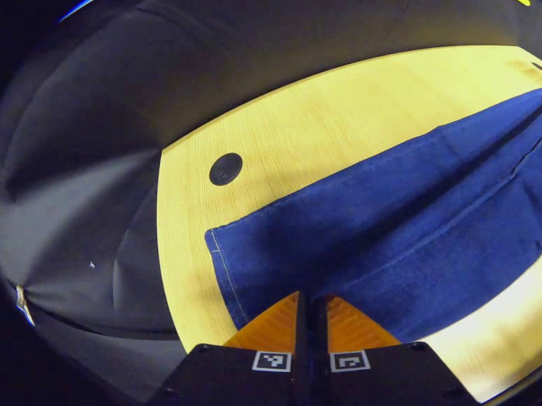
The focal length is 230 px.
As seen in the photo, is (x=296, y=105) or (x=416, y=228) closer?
(x=416, y=228)

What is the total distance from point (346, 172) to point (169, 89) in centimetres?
25.5

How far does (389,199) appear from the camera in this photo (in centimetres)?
18.3

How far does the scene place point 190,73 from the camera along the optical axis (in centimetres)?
22.4

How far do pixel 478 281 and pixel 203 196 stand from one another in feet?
1.06

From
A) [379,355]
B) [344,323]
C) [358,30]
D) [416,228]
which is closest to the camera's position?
[379,355]

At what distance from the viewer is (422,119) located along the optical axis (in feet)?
0.69

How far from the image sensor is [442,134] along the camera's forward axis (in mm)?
184

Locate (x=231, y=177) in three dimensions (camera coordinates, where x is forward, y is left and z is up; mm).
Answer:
(280, 52, 37)

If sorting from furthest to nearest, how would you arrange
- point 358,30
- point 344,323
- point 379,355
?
1. point 358,30
2. point 344,323
3. point 379,355

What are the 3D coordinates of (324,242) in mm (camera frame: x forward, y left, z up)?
(193, -47, -41)

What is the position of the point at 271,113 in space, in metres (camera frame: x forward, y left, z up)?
(0.301, 0.004, 0.148)

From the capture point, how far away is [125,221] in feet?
1.31

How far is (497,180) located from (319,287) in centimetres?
21.8

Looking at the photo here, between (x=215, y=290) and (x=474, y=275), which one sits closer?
(x=474, y=275)

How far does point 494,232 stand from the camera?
0.402ft

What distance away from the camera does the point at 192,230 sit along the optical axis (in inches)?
10.67

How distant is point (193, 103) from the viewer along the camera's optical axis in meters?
0.28

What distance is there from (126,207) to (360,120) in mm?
451

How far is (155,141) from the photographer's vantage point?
334mm

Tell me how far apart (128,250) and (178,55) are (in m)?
0.43

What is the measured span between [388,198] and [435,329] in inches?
5.70

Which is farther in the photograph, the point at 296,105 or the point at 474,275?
the point at 296,105
